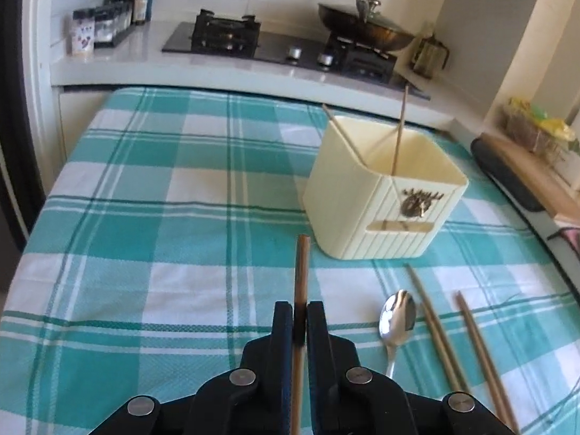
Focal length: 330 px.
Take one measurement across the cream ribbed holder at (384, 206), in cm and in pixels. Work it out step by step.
True size ≈ 17.7 cm
Edge pixels: (311, 172), (447, 218)
Size in the image = √((447 - 311)² + (218 - 172)²) = 144 px
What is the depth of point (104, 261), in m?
0.30
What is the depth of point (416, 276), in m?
0.40
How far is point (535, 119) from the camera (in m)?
0.80
